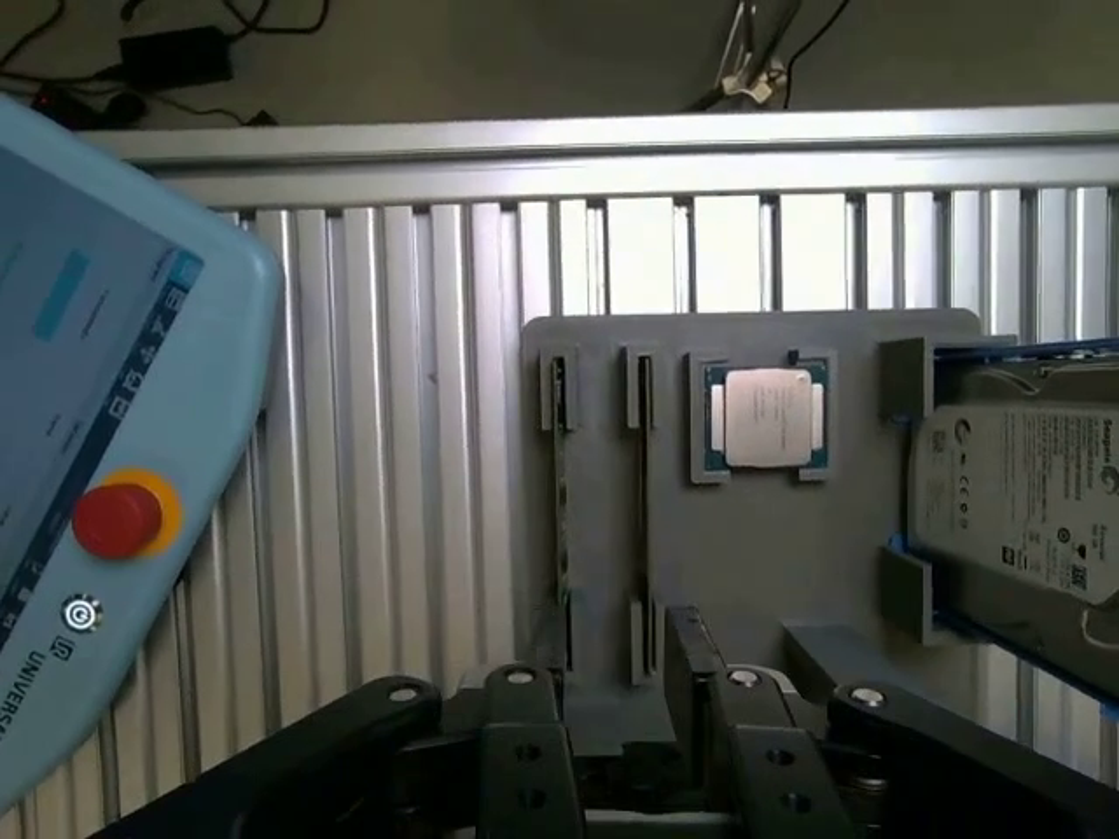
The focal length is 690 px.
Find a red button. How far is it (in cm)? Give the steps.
Location: (118, 520)
Endpoints: (117, 485), (117, 558)
Apparent size = 558 - 485 = 73 px
True size ≈ 2.9 cm
Depth = focal length * true size / apparent size = 690 * 2.9 / 73 = 27.4 cm
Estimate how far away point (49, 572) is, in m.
0.287
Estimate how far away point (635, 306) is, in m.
0.315
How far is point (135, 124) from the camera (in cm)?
112.9
